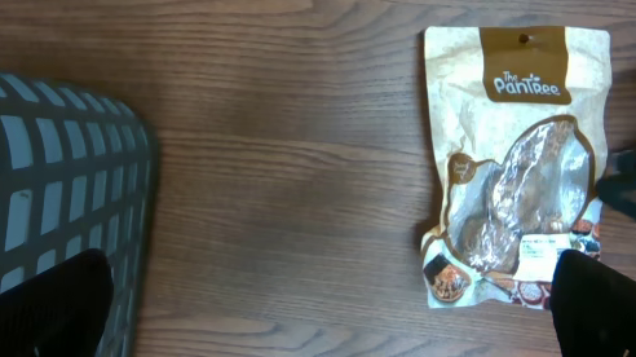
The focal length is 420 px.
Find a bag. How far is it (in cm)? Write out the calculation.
Pixel: (517, 79)
Opposite edges: (513, 302), (518, 29)
Apparent size = sqrt((518 - 513)^2 + (302 - 29)^2) = 273 px
Real size ≈ 21.6 cm
Depth = focal length * real size / apparent size = 420 * 21.6 / 273 = 33.2 cm
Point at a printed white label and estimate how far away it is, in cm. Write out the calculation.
Pixel: (543, 247)
Opposite edges: (542, 234), (542, 281)
Apparent size = 281 - 234 = 47 px
Real size ≈ 3.6 cm
Depth = focal length * real size / apparent size = 420 * 3.6 / 47 = 32.2 cm
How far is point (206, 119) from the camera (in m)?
0.368
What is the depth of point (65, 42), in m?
0.375
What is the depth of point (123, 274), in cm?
31.6
